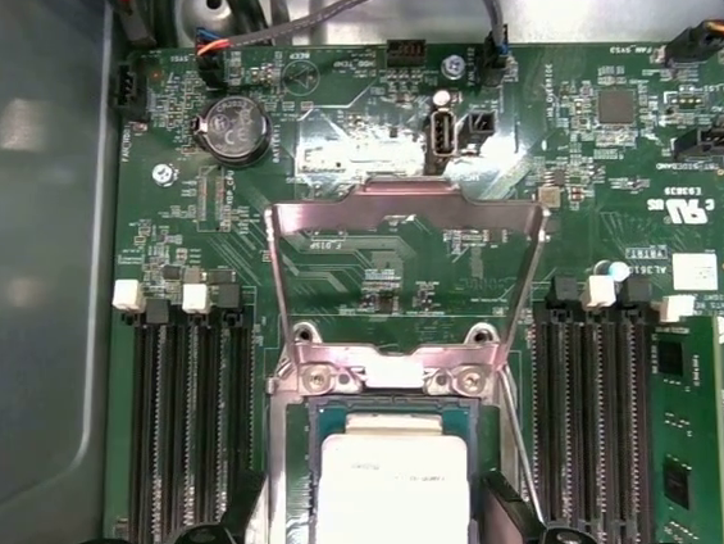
(1) Camera distance of the motherboard at column 191, row 253?
Solution: 0.162 meters
(2) What's the depth to the cpu at column 391, row 498?
Solution: 0.147 meters
(3) Is the point at column 699, row 474 nearer the camera than the point at column 232, row 51 is? (Y/N)
Solution: Y
(4) Can you see whether the point at column 651, row 425 or the point at column 40, row 327 is farther from the camera?
Solution: The point at column 651, row 425
(5) Estimate how far from the lens the point at column 381, row 57 is.
Solution: 0.168 meters
